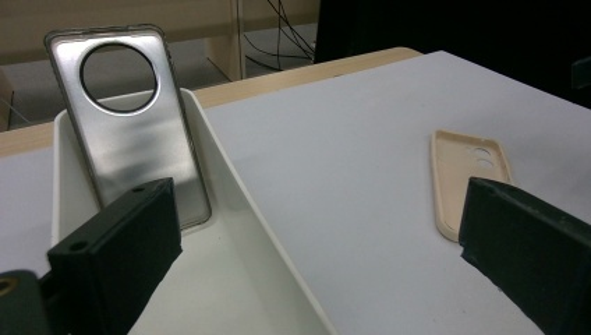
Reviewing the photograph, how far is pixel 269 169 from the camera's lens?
32.7cm

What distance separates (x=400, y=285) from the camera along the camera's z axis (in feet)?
0.767

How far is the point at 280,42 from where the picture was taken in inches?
91.08

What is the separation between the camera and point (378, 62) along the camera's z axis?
61.8 cm

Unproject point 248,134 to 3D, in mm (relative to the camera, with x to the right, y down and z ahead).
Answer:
(-57, -41, 374)

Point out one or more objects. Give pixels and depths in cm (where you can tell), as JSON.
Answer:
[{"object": "white bin", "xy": [240, 210]}, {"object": "grey case", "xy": [130, 117], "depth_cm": 23.7}, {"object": "beige case", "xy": [462, 170], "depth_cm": 34.2}]

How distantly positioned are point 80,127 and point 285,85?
349 mm

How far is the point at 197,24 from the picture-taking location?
5.036 ft

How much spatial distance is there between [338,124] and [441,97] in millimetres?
199

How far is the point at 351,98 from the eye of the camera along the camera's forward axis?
45.8cm

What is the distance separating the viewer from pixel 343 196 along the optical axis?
303 mm

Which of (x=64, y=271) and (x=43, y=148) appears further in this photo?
(x=43, y=148)

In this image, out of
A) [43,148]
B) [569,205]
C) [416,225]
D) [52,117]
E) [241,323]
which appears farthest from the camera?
[52,117]

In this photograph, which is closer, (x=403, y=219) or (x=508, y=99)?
(x=403, y=219)

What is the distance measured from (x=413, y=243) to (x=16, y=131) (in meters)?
0.498

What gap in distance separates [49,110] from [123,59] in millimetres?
713

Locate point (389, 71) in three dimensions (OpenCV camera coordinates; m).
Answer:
(0.169, -0.172, 0.539)

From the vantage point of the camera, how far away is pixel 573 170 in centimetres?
35.3
